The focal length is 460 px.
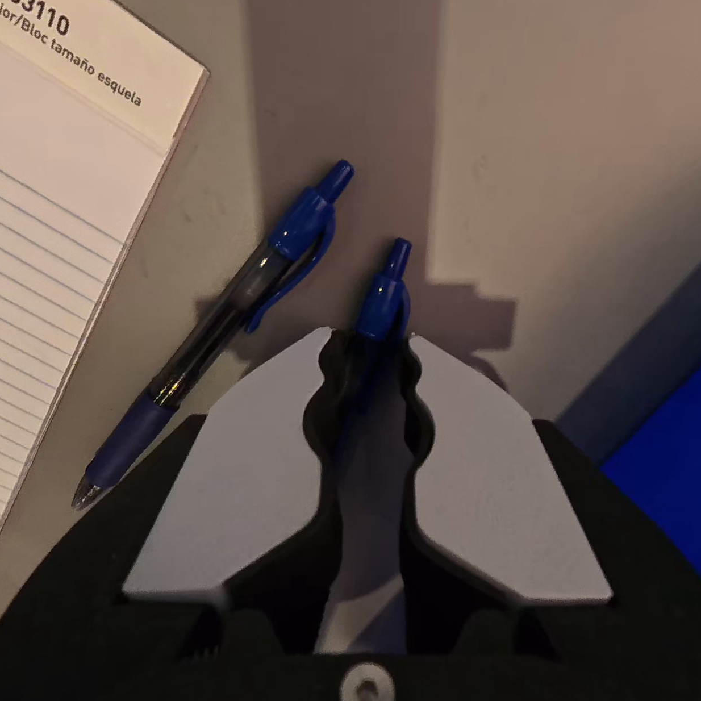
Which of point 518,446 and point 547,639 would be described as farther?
point 518,446

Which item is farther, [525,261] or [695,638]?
[525,261]

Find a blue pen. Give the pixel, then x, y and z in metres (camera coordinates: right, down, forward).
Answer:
(383, 296), at (0.010, -0.015, 0.128)

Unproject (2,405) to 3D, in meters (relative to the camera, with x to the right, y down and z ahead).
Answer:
(-0.110, 0.018, 0.150)

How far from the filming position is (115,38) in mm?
119

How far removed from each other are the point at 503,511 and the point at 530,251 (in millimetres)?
88

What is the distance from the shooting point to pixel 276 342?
0.473 feet

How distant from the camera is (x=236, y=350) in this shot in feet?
0.48

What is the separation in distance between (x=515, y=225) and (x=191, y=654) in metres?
0.13

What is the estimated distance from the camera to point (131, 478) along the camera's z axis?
3.12 inches

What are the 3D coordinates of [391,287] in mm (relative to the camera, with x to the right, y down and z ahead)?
(12, -17, 128)

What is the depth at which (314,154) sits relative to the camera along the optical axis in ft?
0.42

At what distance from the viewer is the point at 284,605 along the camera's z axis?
0.224 feet

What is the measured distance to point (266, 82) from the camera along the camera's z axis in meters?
0.12

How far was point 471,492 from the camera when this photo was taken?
2.95 inches

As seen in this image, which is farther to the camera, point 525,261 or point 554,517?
point 525,261

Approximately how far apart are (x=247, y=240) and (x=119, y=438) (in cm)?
7.5

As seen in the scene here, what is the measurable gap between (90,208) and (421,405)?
10.6 centimetres
